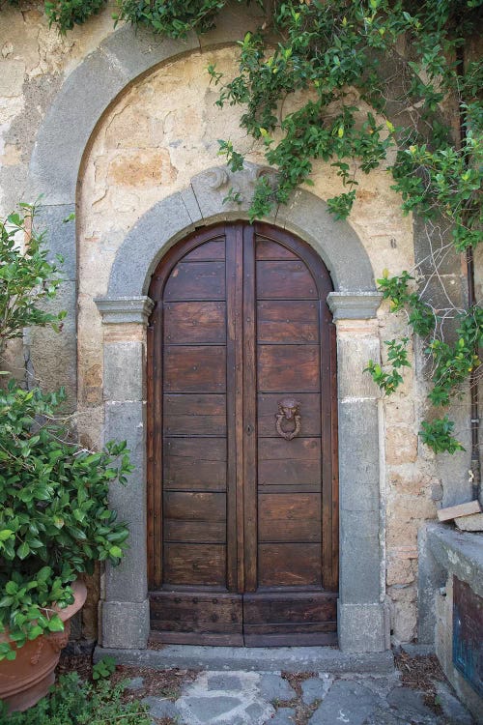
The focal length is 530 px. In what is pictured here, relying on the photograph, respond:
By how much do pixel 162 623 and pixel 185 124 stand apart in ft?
9.65

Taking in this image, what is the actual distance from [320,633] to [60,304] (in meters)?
2.42

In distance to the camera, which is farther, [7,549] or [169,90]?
[169,90]

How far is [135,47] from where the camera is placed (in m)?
3.12

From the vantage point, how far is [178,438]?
3191 mm

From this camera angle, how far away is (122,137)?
319 cm

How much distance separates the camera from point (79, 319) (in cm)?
314

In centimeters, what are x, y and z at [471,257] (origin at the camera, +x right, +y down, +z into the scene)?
(132, -60, 306)

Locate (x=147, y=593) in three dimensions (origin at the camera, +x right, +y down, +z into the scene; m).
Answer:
(-0.55, 1.35, 3.12)

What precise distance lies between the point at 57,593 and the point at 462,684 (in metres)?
2.00

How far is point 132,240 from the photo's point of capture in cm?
310

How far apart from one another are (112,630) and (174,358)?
158cm

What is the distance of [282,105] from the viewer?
3072 mm

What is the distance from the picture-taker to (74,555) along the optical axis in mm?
2580

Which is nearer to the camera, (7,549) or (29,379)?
(7,549)

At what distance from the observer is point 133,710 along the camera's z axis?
2555mm

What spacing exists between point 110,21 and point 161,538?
121 inches

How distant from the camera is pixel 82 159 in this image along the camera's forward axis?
10.3 ft

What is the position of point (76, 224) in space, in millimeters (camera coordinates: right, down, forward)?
(-967, -808, 3139)

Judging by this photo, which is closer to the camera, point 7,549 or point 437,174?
point 7,549

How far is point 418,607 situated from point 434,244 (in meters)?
2.05
